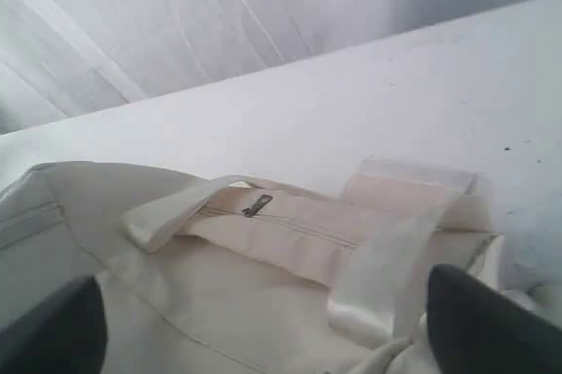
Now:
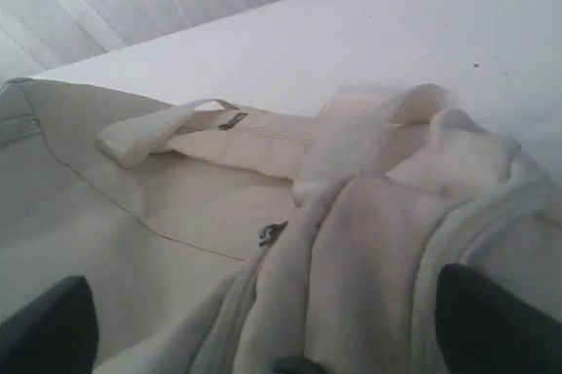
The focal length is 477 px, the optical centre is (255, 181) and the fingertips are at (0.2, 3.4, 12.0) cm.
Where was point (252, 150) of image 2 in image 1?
[280, 246]
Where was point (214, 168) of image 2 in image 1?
[240, 258]
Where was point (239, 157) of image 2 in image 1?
[266, 252]
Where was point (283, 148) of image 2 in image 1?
[314, 246]
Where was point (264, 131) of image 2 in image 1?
[291, 222]
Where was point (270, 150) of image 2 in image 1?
[299, 248]
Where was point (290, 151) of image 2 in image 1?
[321, 250]
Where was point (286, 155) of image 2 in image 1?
[317, 255]
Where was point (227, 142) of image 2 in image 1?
[253, 233]
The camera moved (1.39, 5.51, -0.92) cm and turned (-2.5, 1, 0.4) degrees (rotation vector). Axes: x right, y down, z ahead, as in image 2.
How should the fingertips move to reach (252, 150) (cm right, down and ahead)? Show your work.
Same point in image 1: (280, 246)
Lens distortion: small
With the camera's turn undone = (280, 246) rotated by (2.5, -1, -0.4) degrees = (272, 225)
Disparity in y = 225 - 150 = 75 px
Pixels from centre = 225 - 181 = 44 px
Depth = (focal length · move down - pixels from centre · move ahead) / disparity = (477 · 5.51 - 44 · (-0.92)) / 75 = (2628.27 - (-40.48)) / 75 = 2668.75 / 75 = 35.6 cm
Right of the camera = (x - centre x) · depth / focal length = (252 - 255) · 35.6 / 477 = -0.2 cm
Down from the camera = (y - centre y) · depth / focal length = (150 - 181) · 35.6 / 477 = -2.3 cm
From the fingertips = (right, down, depth) - fingertips = (-0.2, -2.3, 35.6) - (0.2, 3.4, 12.0) = (-0.4, -5.7, 23.6) cm
Between the fingers? no
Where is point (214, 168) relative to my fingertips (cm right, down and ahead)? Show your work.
Same point in image 1: (240, 258)
Lens distortion: small
With the camera's turn undone = (240, 258) rotated by (2.5, -1, -0.4) degrees = (232, 237)
Disparity in y = 237 - 168 = 69 px
Pixels from centre = 237 - 181 = 56 px
Depth = (focal length · move down - pixels from centre · move ahead) / disparity = (477 · 5.51 - 56 · (-0.92)) / 69 = (2628.27 - (-51.52)) / 69 = 2679.79 / 69 = 38.8 cm
Right of the camera = (x - centre x) · depth / focal length = (214 - 255) · 38.8 / 477 = -3.3 cm
Down from the camera = (y - centre y) · depth / focal length = (168 - 181) · 38.8 / 477 = -1.1 cm
From the fingertips = (right, down, depth) - fingertips = (-3.3, -1.1, 38.8) - (0.2, 3.4, 12.0) = (-3.5, -4.5, 26.8) cm
Between the fingers? no
